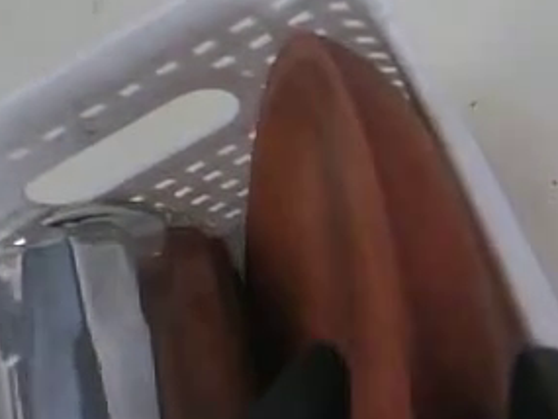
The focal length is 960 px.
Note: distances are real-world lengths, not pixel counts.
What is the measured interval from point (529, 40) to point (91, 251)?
0.405 ft

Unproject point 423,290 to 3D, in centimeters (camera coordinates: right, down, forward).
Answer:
(1.8, 1.0, 11.7)

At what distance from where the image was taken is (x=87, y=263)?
218 millimetres

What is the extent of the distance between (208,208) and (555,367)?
159mm

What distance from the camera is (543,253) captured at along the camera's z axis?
23.7 cm

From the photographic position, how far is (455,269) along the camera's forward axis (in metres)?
0.122

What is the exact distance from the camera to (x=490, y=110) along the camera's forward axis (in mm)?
251

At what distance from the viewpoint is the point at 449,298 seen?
118 millimetres

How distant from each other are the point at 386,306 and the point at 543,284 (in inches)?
5.12

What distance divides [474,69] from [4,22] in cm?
16.3

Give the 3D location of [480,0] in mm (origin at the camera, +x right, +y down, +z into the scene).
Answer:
(55, -57, 258)

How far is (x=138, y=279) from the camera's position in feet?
0.714

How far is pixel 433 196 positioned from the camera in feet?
0.418

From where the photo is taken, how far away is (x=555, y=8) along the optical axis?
0.813 feet

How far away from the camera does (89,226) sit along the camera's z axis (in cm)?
22.3

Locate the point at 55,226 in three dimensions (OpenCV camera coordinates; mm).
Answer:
(-49, 4, 223)
